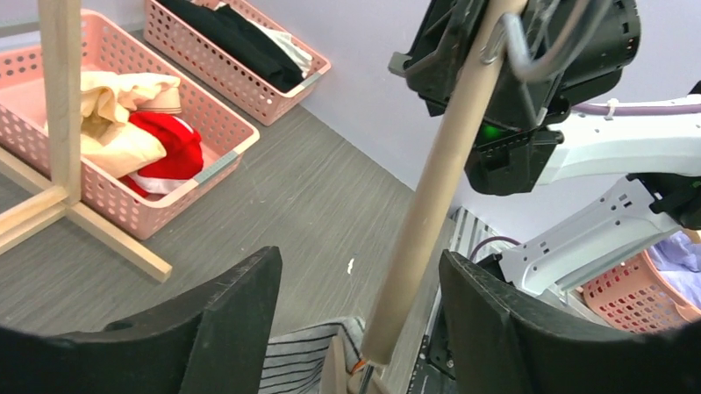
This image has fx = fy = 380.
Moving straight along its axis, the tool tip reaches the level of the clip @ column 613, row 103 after 0.206 metres.
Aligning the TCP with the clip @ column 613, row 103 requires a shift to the right.
